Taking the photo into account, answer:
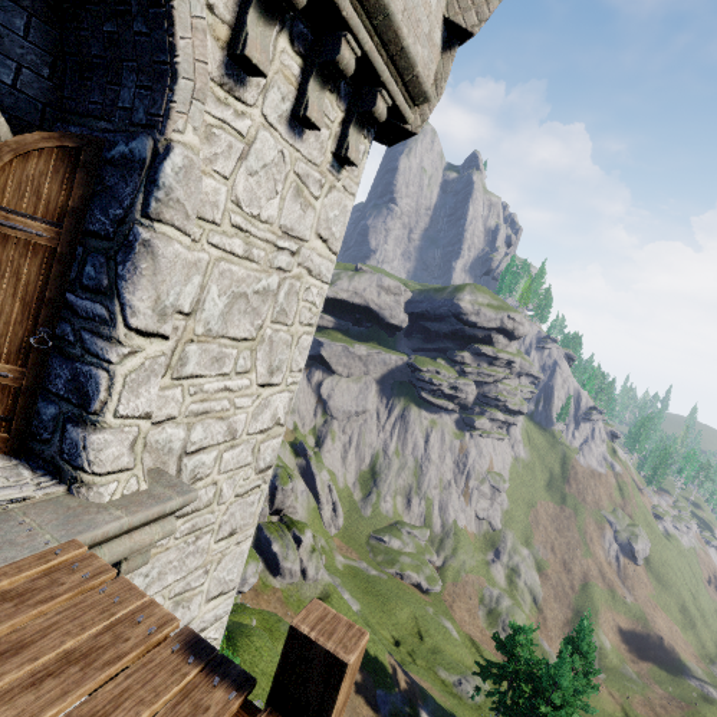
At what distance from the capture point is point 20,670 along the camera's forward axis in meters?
2.14

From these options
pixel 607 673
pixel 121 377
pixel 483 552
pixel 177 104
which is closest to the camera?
pixel 177 104

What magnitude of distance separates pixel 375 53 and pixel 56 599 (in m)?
5.24

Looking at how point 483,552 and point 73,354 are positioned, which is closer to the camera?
point 73,354

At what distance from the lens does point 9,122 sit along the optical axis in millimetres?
3288

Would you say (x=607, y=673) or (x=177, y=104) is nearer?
(x=177, y=104)

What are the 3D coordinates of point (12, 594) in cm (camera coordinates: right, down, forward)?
(-189, 127, 249)

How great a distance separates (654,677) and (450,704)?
4476 centimetres

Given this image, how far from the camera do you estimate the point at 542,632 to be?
240ft

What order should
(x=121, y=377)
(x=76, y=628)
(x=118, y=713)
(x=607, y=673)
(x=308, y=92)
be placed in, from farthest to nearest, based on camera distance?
(x=607, y=673), (x=308, y=92), (x=121, y=377), (x=76, y=628), (x=118, y=713)

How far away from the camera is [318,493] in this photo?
6640cm

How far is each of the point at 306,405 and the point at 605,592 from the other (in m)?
57.8

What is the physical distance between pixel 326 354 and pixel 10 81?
7544 cm

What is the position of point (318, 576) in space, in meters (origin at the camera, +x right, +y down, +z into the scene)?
(-3.78, 19.36, 42.55)

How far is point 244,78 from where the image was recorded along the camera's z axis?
3.66 meters

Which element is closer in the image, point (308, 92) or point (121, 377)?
point (121, 377)

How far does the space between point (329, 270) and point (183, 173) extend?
307 centimetres

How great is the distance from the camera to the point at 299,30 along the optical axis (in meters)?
4.04

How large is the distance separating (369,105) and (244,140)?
190 cm

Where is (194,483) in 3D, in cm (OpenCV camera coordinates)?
(-179, 134, 500)

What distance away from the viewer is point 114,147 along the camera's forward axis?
10.9 ft

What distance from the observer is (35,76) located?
3.33 metres

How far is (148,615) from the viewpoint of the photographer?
8.79 ft
